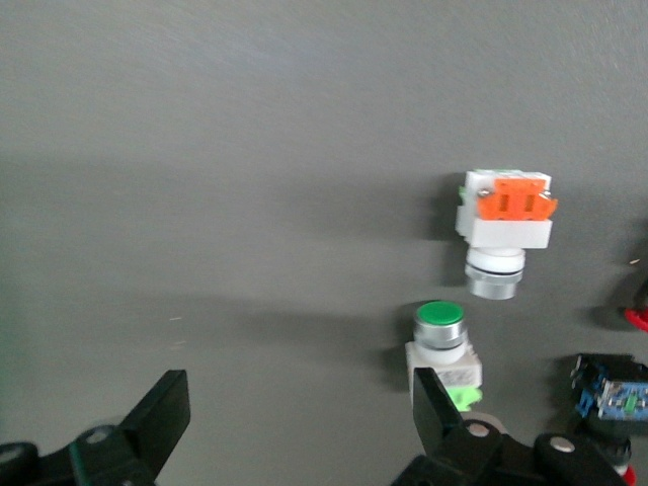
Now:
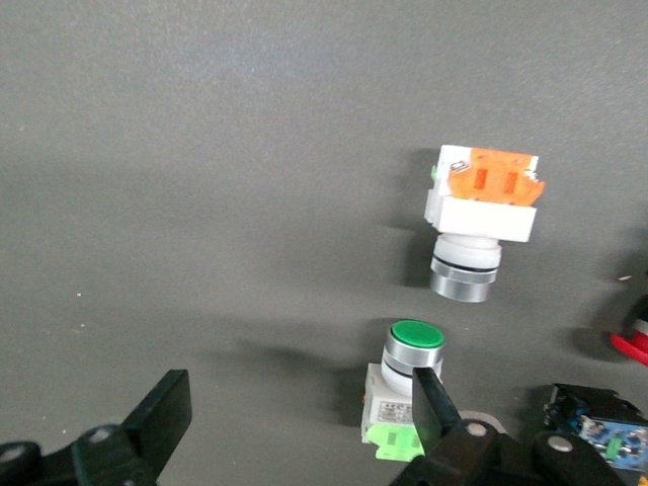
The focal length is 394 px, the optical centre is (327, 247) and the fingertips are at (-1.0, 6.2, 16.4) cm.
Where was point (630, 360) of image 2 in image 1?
[643, 329]
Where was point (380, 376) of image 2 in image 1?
[416, 353]
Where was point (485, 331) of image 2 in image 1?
[515, 316]
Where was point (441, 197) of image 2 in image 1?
[472, 219]
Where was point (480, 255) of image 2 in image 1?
[508, 262]
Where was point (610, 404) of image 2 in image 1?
[626, 368]
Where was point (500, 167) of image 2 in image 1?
[519, 192]
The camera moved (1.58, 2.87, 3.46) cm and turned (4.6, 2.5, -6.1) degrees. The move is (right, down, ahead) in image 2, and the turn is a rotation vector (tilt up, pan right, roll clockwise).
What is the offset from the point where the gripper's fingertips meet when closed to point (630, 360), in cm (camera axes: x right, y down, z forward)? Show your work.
Match in image 1: (643, 329)
Lens distortion: small
Without the rotation = (643, 329) rotated by (-4.6, -2.5, 6.1) degrees = (611, 392)
Shift in y = 392 − 360 = 32 px
Pixels from centre = 392 − 247 = 145 px
Depth = (focal length × move down − pixels from centre × move ahead) ÷ shift = (394 × 2.87 − 145 × 3.46) ÷ 32 = (1130.78 − 501.7) ÷ 32 = 629.08 ÷ 32 = 19.7 cm
Right of the camera ≈ 15.4 cm
Down from the camera ≈ 5.7 cm
Offset = (right, down, depth) − fingertips = (15.4, 5.7, 19.7) − (-1.0, 6.2, 16.4) = (16.4, -0.5, 3.3) cm
Between the fingers? no
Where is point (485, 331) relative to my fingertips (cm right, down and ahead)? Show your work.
Match in image 1: (515, 316)
Lens distortion: small
Without the rotation = (515, 316) rotated by (-4.6, -2.5, 6.1) degrees = (488, 366)
Shift in y = 366 − 331 = 35 px
Pixels from centre = 366 − 247 = 119 px
Depth = (focal length × move down − pixels from centre × move ahead) ÷ shift = (394 × 2.87 − 119 × 3.46) ÷ 35 = (1130.78 − 411.74) ÷ 35 = 719.04 ÷ 35 = 20.5 cm
Right of the camera = (x − centre x) × depth ÷ focal length = (485 − 327) × 20.5 ÷ 394 = 8.2 cm
Down from the camera = (y − centre y) × depth ÷ focal length = (331 − 247) × 20.5 ÷ 394 = 4.4 cm
Offset = (right, down, depth) − fingertips = (8.2, 4.4, 20.5) − (-1.0, 6.2, 16.4) = (9.2, -1.8, 4.1) cm
Between the fingers? no
